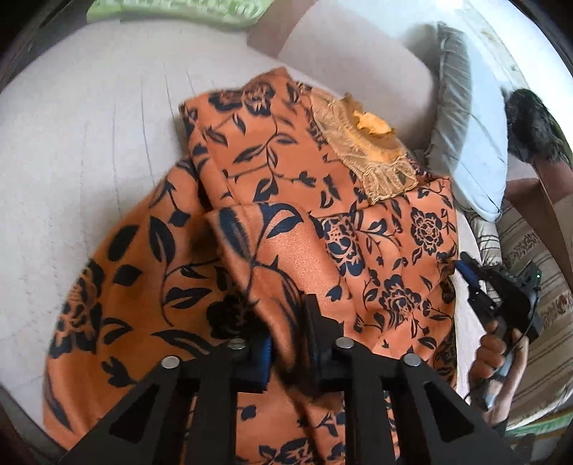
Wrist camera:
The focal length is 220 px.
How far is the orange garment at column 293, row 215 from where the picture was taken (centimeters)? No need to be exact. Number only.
13
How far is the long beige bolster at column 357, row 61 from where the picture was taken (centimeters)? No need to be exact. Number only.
37
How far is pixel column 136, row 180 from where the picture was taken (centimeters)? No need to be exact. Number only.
15
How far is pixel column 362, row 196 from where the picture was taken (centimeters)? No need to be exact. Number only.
24
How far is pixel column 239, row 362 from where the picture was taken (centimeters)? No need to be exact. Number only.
7
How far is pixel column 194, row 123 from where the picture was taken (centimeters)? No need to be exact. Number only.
15
